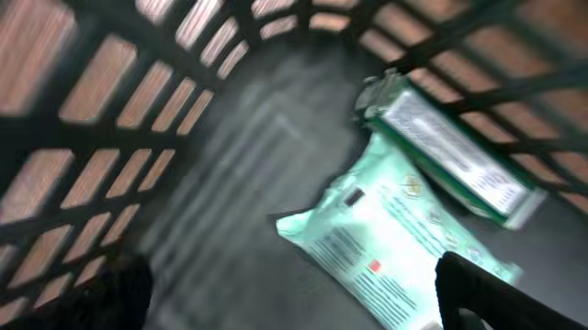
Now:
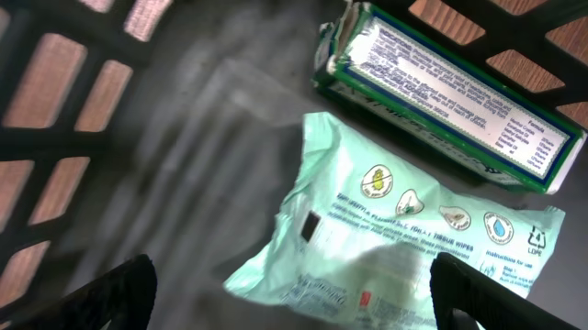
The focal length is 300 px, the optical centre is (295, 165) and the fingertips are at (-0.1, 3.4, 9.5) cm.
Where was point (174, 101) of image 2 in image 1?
[234, 117]
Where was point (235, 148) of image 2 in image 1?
[274, 154]
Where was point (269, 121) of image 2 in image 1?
[302, 138]
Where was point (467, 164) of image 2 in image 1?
[456, 196]
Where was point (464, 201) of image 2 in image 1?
[455, 224]
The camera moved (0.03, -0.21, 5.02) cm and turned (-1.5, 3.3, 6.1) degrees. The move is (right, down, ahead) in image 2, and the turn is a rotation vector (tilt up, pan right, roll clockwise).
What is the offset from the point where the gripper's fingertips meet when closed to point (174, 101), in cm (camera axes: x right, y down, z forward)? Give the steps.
In image 1: (234, 117)
Lens distortion: small
Without the rotation = (234, 117) rotated by (1.5, -3.3, -6.1) degrees = (210, 116)
Disparity in x = 210 − 174 = 36 px
Pixels from centre = 210 − 295 = -85 px
Depth = (focal length × move right − pixels from centre × move ahead) ÷ disparity = (300 × 0.03 − (-85) × 5.02) ÷ 36 = (9 − (-426.7)) ÷ 36 = 435.7 ÷ 36 = 12.1 cm
Right of the camera = (x − centre x) × depth ÷ focal length = (174 − 295) × 12.1 ÷ 300 = -4.9 cm
Down from the camera = (y − centre y) × depth ÷ focal length = (101 − 165) × 12.1 ÷ 300 = -2.6 cm
Offset = (right, down, depth) − fingertips = (-4.9, -2.6, 12.1) − (-0.1, 3.4, 9.5) = (-4.8, -6.0, 2.6) cm
Between the fingers? no
